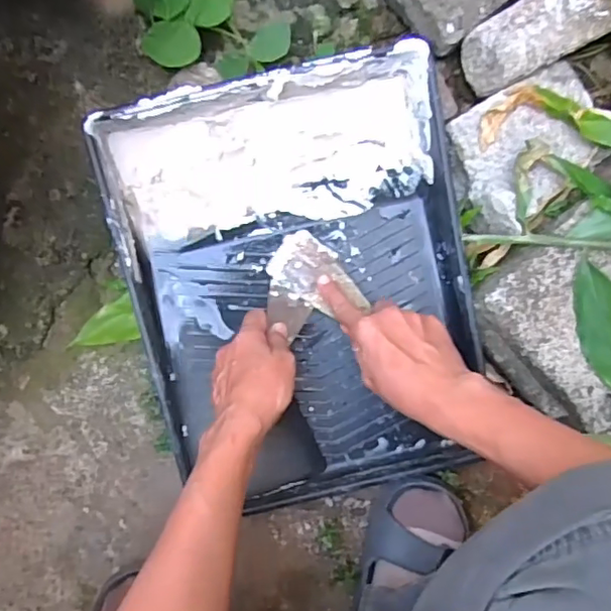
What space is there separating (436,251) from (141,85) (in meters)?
0.308

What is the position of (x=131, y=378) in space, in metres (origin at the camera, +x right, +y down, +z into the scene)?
(-0.162, 0.069, 0.534)

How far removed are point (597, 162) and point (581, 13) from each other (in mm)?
133

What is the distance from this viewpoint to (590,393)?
1.641 ft

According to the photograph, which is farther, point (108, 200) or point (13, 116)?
point (13, 116)

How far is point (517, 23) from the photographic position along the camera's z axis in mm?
534

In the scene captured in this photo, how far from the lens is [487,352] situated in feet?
1.745

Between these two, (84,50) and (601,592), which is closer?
(601,592)

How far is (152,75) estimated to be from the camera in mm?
544

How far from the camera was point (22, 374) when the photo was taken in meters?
0.518

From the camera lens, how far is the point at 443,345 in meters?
0.432

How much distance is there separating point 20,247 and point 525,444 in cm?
43.9

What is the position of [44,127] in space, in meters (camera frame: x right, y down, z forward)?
(-0.232, -0.158, 0.525)

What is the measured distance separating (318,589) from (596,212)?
42.9 centimetres

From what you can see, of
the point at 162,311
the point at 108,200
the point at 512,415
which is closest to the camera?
the point at 512,415

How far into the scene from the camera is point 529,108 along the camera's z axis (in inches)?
21.70

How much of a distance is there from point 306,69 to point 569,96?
264 mm

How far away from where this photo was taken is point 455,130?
0.543 meters

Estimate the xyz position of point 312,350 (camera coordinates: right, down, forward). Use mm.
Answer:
(6, 42, 530)

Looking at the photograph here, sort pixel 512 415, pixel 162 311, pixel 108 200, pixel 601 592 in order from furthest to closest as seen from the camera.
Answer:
1. pixel 162 311
2. pixel 108 200
3. pixel 512 415
4. pixel 601 592

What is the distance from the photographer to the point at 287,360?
0.439m

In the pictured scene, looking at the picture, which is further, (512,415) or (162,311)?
(162,311)

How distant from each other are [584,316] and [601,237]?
0.230 feet
